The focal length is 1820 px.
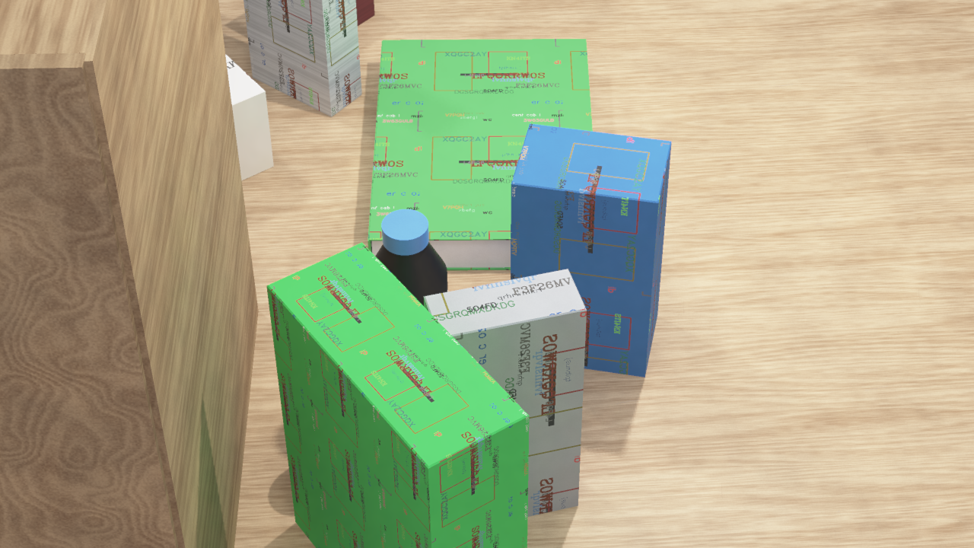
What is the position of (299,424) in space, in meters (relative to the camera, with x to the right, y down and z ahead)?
(-0.111, 0.089, 1.074)

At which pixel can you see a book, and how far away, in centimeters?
(467, 134), 140.5 centimeters

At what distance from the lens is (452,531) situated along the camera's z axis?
3.180 ft

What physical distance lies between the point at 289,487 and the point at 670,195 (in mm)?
395

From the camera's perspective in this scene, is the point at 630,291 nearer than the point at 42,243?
No

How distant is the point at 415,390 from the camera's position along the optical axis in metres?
0.962

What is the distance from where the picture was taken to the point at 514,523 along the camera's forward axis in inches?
39.41

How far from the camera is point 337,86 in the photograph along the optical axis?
1.458 meters

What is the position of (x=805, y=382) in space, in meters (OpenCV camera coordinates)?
(0.219, 0.075, 1.252)

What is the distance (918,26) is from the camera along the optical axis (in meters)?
1.558

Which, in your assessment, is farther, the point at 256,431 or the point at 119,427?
the point at 256,431

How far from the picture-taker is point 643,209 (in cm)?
115.3

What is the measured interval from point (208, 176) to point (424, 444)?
0.776 ft

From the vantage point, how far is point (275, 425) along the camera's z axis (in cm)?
122.7

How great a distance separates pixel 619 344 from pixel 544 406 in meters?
0.154

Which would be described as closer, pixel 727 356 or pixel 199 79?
pixel 199 79

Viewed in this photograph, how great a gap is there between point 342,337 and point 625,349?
1.000 ft

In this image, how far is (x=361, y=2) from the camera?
1.551 m
